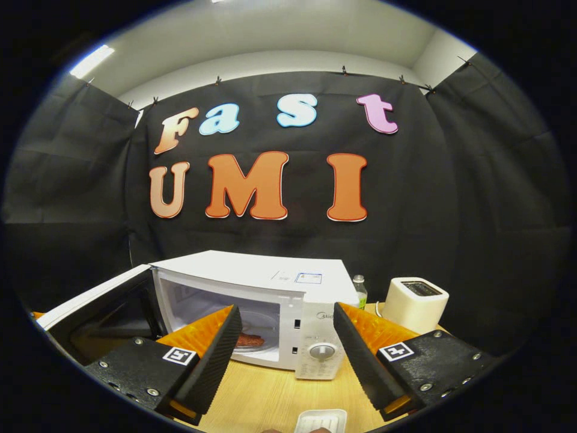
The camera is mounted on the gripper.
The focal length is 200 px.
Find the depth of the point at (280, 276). Somewhere near 34.6 cm.
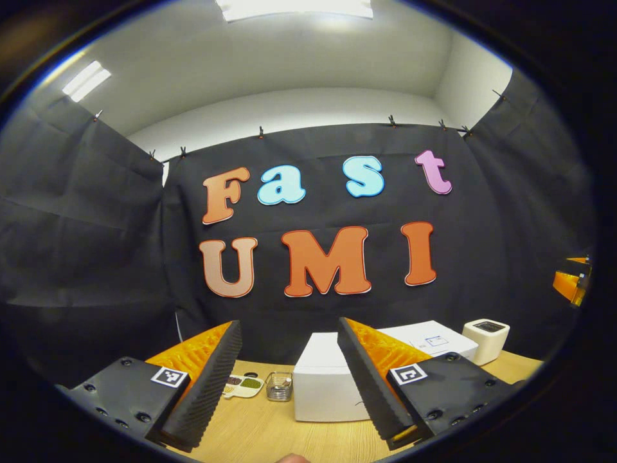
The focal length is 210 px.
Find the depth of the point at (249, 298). Somewhere near 80.1 cm.
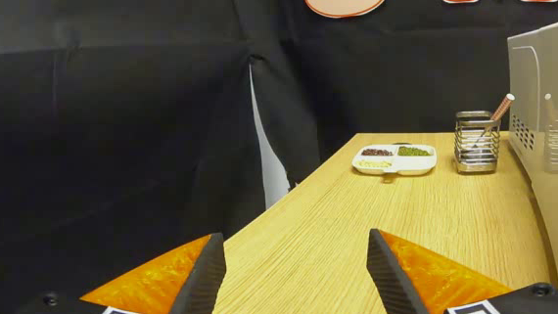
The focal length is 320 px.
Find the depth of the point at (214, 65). Somewhere near 86.7 cm.
